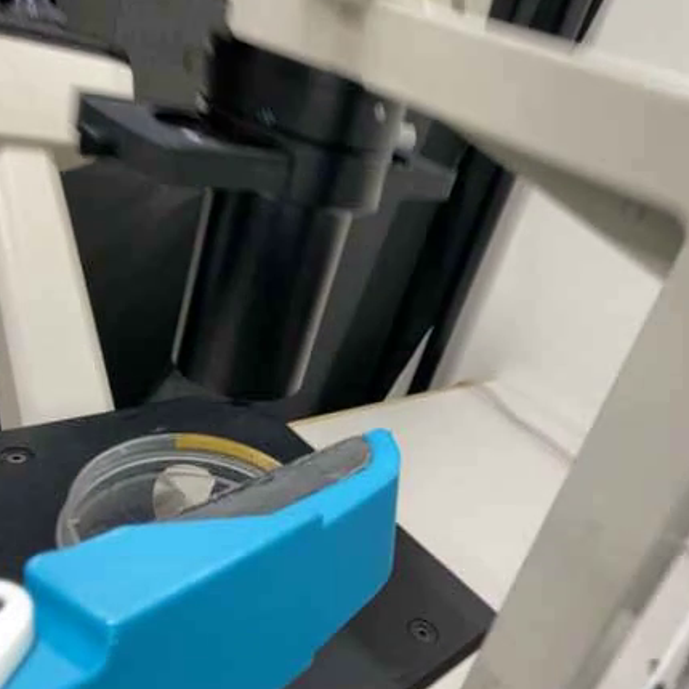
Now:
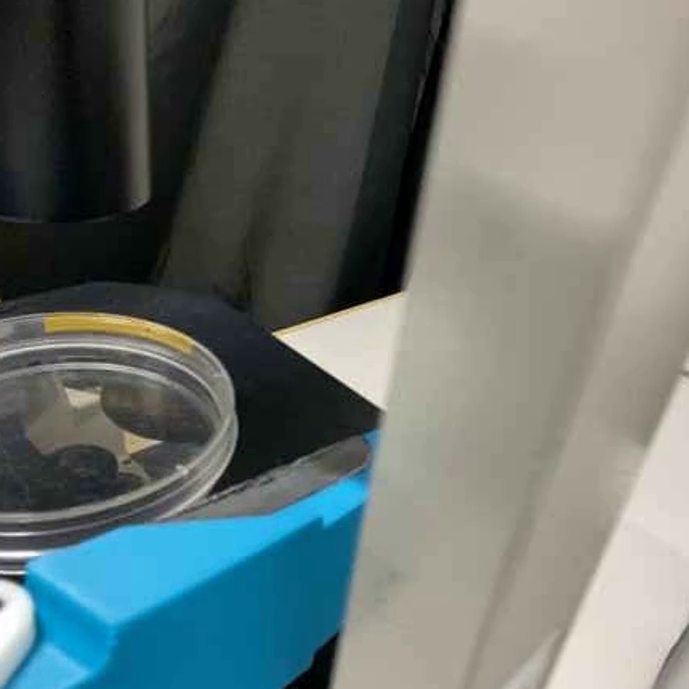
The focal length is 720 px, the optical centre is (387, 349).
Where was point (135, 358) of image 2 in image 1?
[232, 472]
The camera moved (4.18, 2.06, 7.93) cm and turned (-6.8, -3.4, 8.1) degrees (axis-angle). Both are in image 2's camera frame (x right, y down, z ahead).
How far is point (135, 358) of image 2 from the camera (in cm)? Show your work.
In image 1: (232, 472)
Lens distortion: small
With the camera's turn undone = (232, 472) rotated by (6.8, 3.4, -8.1) degrees = (290, 402)
Parallax in x = 290 - 135 = 155 px
Pixels from centre = 290 - 387 = -97 px
Depth = (focal length * move right - pixels from centre * move ahead) / parallax = (720 * 4.18 - (-97) * 7.93) / 155 = (3009.6 - (-769.21)) / 155 = 3778.81 / 155 = 24.4 cm
